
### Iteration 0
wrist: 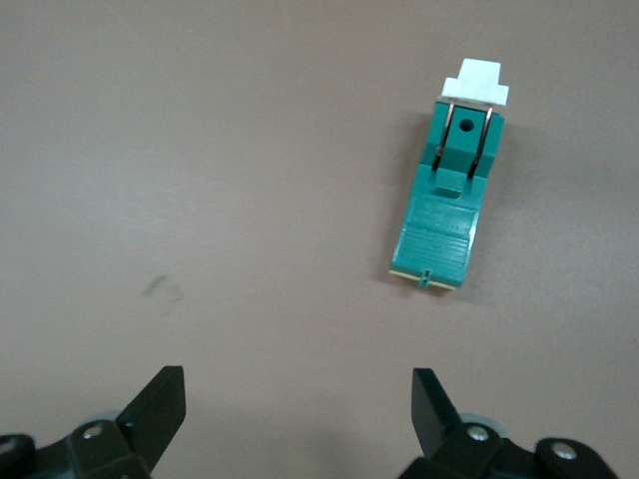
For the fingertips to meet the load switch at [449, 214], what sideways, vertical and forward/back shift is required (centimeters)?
8.7 right, 7.4 up, 7.7 forward

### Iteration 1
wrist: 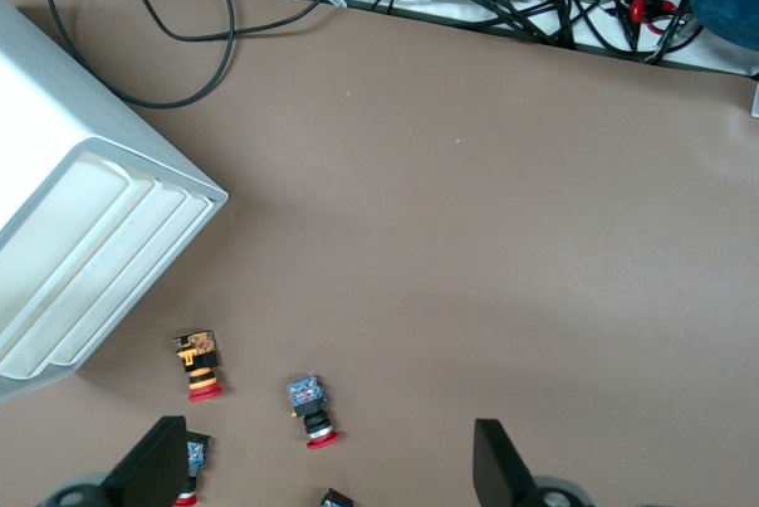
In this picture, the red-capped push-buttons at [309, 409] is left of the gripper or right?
left
